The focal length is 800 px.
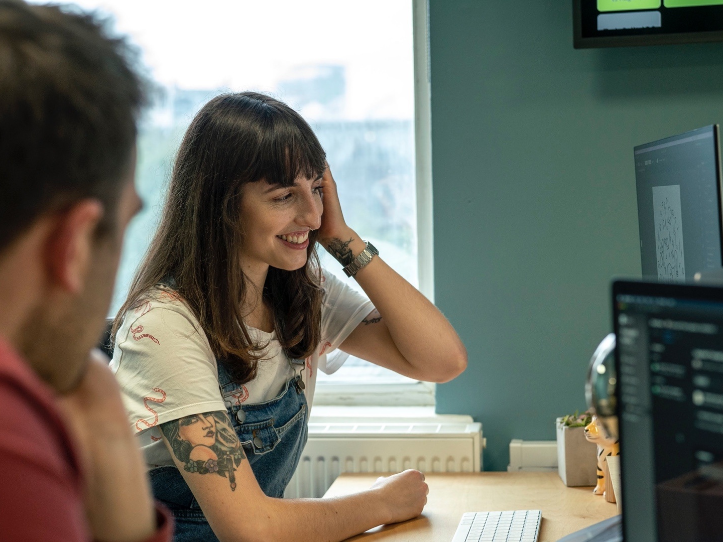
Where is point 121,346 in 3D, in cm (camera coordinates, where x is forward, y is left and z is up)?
(137, 41, -13)

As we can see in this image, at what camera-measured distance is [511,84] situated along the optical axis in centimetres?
202

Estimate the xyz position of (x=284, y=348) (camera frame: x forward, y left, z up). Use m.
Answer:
(1.60, 0.15, -0.16)

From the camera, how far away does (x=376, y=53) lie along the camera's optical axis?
2184 millimetres

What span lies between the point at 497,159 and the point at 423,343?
58 cm

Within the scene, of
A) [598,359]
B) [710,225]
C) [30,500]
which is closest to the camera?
[30,500]

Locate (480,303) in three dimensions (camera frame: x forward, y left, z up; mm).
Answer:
(2062, -302, -83)

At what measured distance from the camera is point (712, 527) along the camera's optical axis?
709 millimetres

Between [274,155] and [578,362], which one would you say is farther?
[578,362]

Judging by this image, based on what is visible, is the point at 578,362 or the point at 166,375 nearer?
the point at 166,375

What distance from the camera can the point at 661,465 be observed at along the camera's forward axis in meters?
0.74

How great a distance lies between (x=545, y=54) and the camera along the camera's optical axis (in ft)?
6.59

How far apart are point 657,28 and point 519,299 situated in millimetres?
717

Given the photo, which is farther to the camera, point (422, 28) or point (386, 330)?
point (422, 28)

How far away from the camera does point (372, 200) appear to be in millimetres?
2214

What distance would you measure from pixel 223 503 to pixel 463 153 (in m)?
1.14

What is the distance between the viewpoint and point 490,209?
205 cm

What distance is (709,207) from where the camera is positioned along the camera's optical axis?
118cm

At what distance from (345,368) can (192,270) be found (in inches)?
36.7

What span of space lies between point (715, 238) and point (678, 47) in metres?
0.97

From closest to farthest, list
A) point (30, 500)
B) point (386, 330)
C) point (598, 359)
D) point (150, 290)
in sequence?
1. point (30, 500)
2. point (598, 359)
3. point (150, 290)
4. point (386, 330)

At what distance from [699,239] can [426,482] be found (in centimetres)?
78

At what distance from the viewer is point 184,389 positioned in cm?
129
